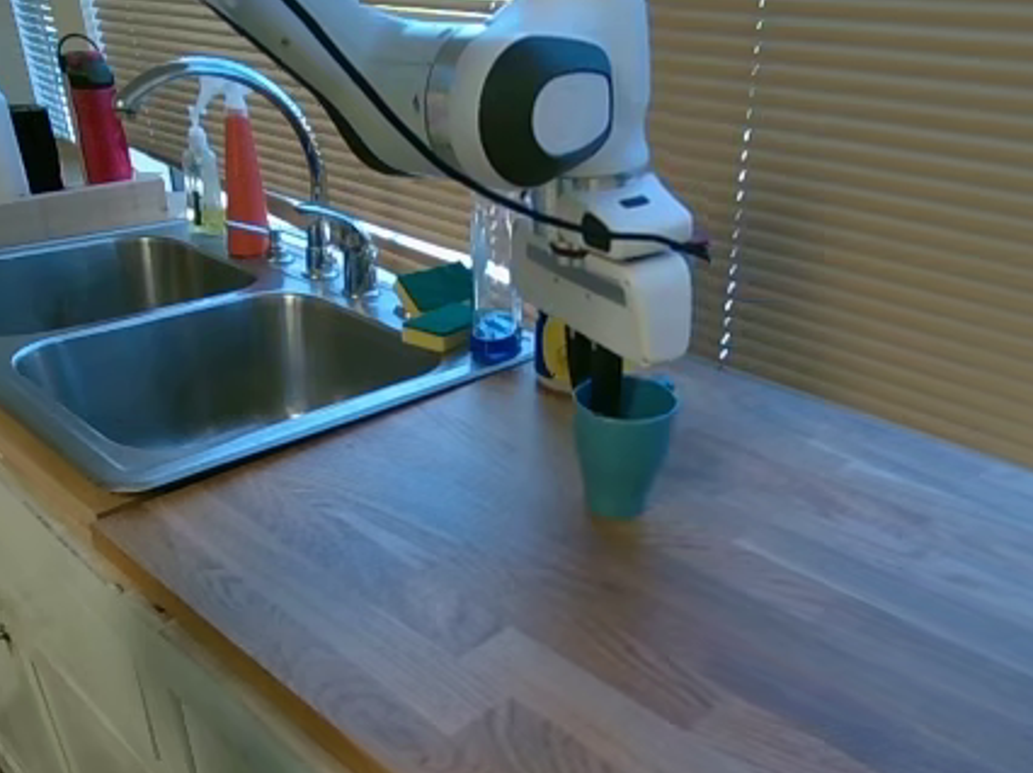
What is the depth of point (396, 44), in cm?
59.2
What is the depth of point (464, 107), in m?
0.55
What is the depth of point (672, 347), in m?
0.66
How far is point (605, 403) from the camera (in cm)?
76.1
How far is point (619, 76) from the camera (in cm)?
60.8
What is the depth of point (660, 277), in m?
0.64
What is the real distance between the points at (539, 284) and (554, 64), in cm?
23.1
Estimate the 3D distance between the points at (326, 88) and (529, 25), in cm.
13.4
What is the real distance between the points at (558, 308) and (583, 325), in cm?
3.6
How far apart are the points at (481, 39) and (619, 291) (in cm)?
18.9
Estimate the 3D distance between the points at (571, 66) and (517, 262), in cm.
24.2
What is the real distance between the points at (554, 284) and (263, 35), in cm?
28.1
